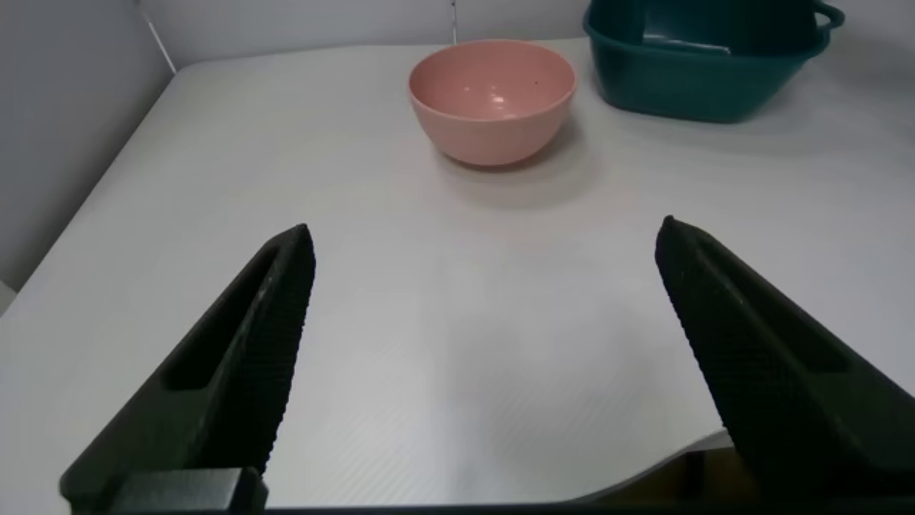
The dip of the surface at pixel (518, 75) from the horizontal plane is 70°.
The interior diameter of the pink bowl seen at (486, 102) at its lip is 14 cm.
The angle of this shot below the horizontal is 47°.
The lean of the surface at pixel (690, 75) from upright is 17°.
